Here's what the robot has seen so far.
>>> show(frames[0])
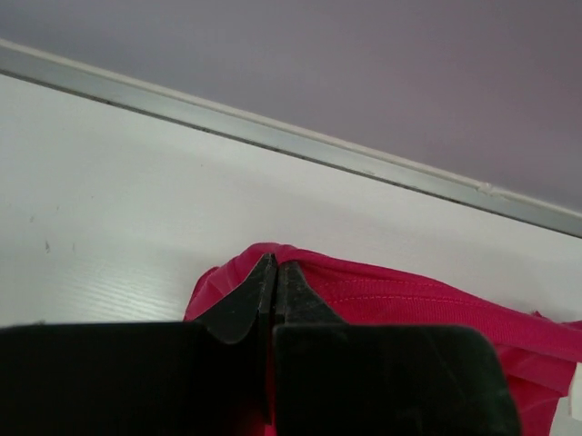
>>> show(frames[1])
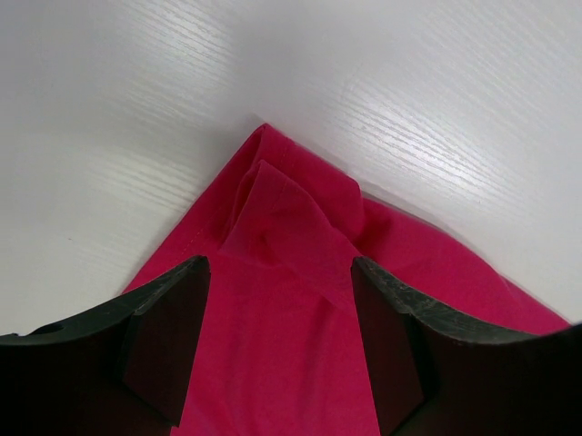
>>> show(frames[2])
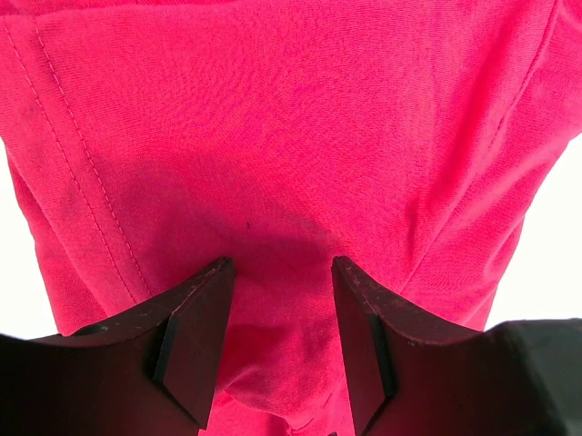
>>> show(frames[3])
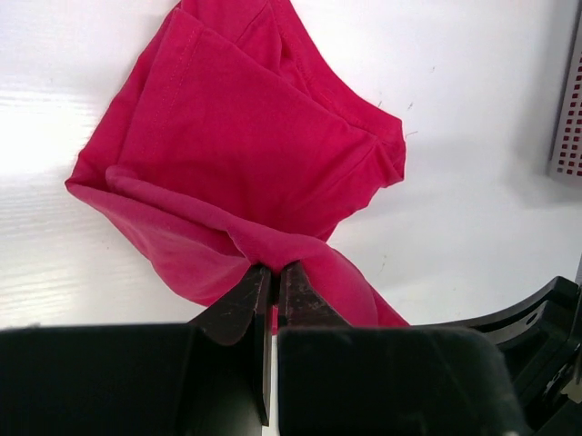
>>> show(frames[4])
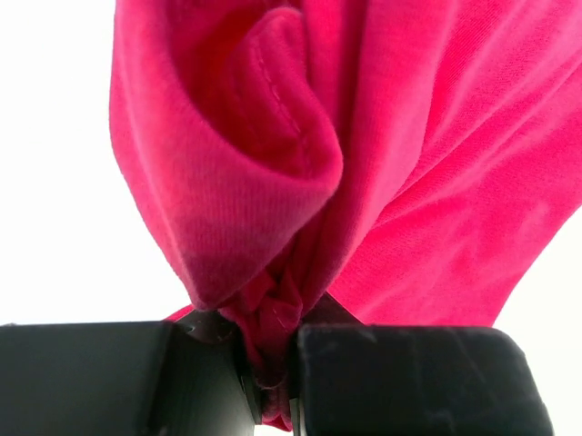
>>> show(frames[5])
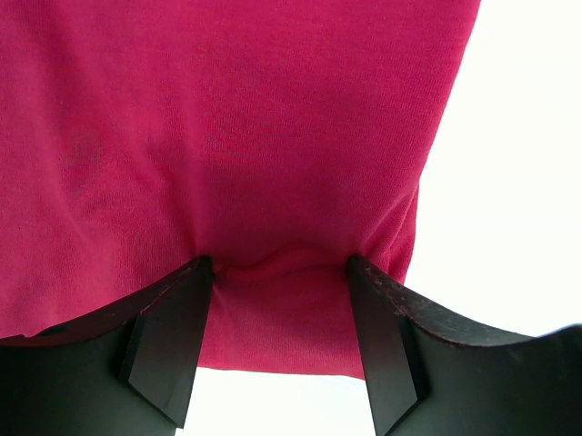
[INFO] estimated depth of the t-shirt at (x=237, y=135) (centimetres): 12.4
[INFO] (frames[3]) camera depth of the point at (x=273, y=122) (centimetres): 29.2
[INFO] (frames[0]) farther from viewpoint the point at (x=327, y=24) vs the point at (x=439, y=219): point at (x=439, y=219)
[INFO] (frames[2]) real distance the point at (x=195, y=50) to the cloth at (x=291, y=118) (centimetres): 3.7
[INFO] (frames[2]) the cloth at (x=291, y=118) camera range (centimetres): 12.3
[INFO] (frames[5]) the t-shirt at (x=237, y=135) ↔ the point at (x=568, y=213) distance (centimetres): 12.9
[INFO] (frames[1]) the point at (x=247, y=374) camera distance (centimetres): 25.5
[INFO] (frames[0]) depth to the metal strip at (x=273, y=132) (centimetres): 36.1
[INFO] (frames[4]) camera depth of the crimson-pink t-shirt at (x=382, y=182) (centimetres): 10.6
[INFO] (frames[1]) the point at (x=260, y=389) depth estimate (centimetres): 26.1
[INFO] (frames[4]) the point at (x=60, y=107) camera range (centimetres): 19.1
